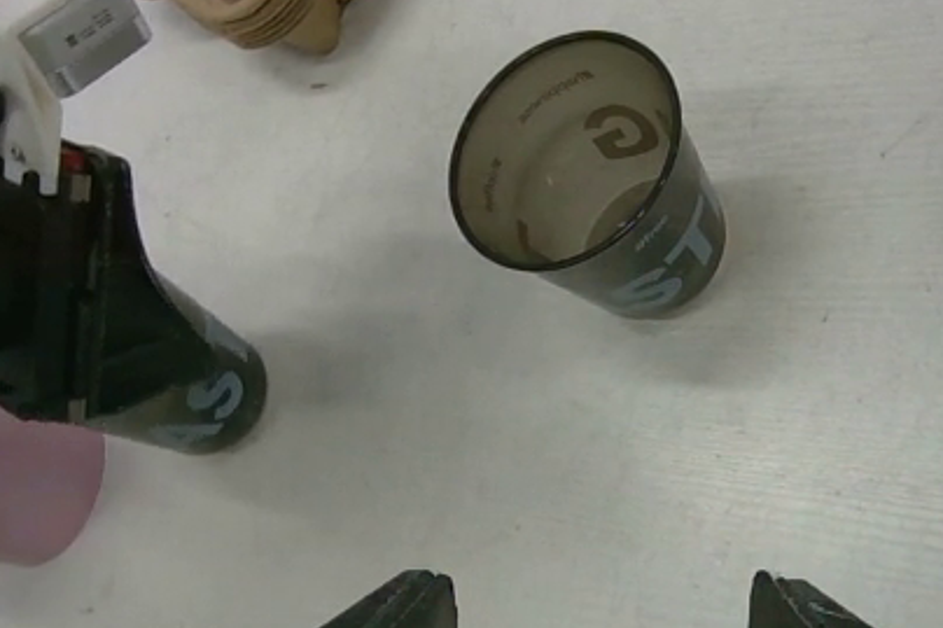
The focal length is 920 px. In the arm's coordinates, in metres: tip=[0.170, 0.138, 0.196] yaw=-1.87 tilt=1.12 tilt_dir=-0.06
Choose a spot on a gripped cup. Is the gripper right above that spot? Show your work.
Gripped cup: pixel (211, 395)
Where the gripper would land: (834, 587)
Error right in the image ≈ -0.278 m
Error up in the image ≈ 0.090 m
Image right, in the arm's axes = (cos(yaw), sin(yaw)) = (cos(-1.87), sin(-1.87)) = (-0.295, -0.956)
Image up, in the arm's axes = (-sin(yaw), cos(yaw)) = (0.956, -0.295)
Move = error right · image right + error up · image up = -0.278 · (-0.295, -0.956) + 0.090 · (0.956, -0.295) = (0.168, 0.239) m
Target = tip + move = (0.170, 0.138) + (0.168, 0.239) = (0.338, 0.377) m
Distance to move = √(0.168² + 0.239²) = 0.292 m
Lined up (within 0.02 m)? 0.292 ≥ 0.02, so no
